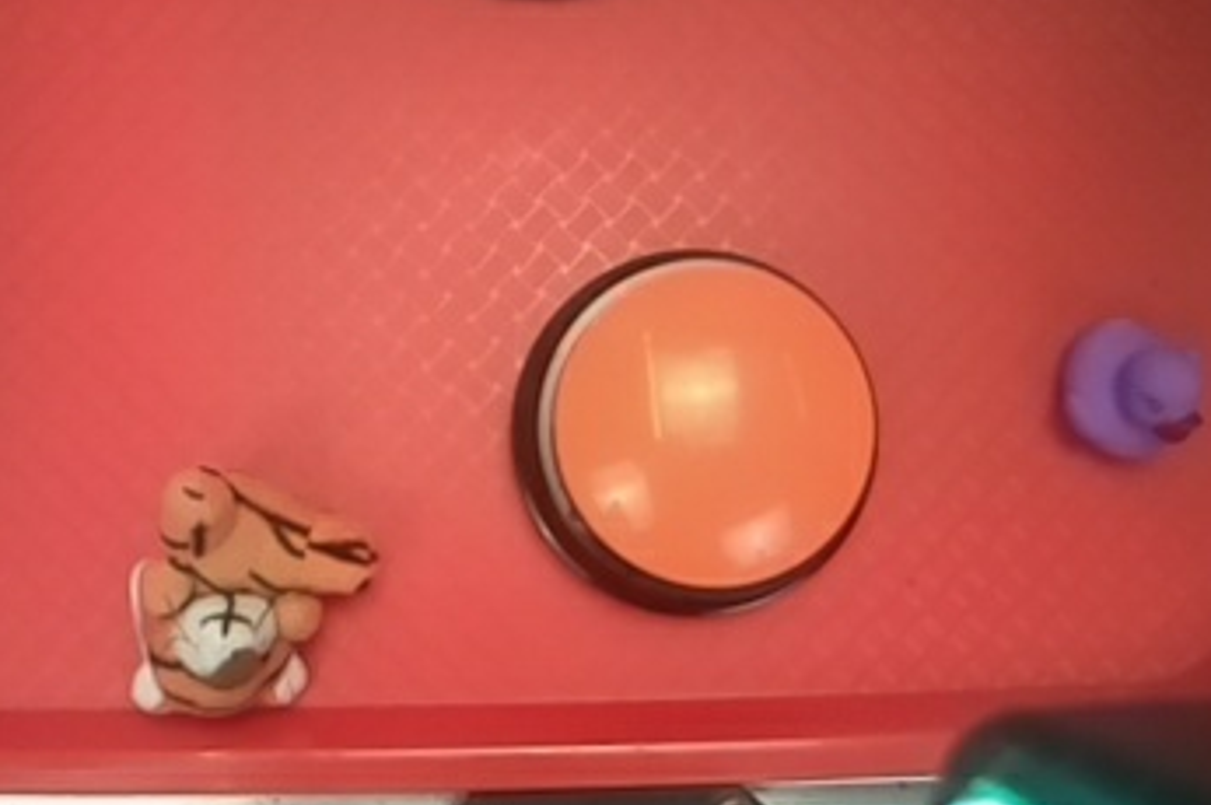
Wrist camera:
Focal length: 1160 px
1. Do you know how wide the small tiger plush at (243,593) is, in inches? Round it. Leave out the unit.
2
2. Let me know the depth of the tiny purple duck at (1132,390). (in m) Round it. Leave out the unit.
0.28
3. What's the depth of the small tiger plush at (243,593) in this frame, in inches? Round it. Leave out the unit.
10
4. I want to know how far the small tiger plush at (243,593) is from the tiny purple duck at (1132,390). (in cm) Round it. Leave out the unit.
22
